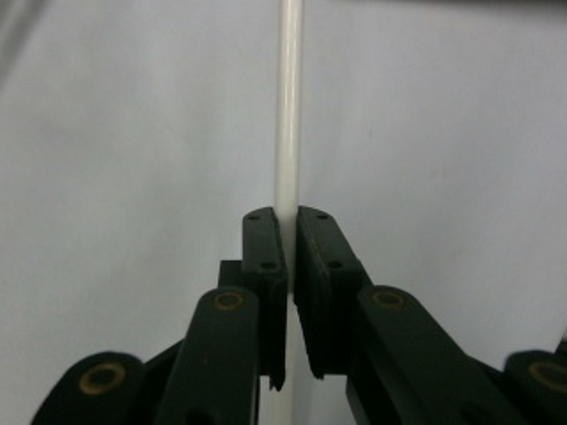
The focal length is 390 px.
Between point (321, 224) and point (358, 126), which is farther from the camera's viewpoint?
point (358, 126)

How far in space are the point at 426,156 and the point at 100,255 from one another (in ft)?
0.431

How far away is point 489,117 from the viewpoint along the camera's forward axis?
6.21 inches

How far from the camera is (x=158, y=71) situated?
0.142 metres

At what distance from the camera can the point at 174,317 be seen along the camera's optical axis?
144 millimetres

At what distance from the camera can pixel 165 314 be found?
0.143 metres

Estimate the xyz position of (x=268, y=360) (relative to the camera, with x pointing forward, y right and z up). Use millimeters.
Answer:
(71, -3, -27)

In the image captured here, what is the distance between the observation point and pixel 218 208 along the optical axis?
14.5 cm

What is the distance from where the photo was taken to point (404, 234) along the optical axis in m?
0.154

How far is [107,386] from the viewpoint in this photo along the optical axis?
0.161 ft

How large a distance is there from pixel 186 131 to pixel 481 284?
13.0cm

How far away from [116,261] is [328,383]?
0.093 meters

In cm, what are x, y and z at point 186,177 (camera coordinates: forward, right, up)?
(14.4, -3.7, 1.3)

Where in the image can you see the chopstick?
(287, 114)

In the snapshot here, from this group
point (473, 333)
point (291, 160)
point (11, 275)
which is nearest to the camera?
point (291, 160)

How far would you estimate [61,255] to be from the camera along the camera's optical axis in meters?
0.138

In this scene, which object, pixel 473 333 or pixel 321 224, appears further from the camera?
pixel 473 333

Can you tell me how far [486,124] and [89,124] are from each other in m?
0.154
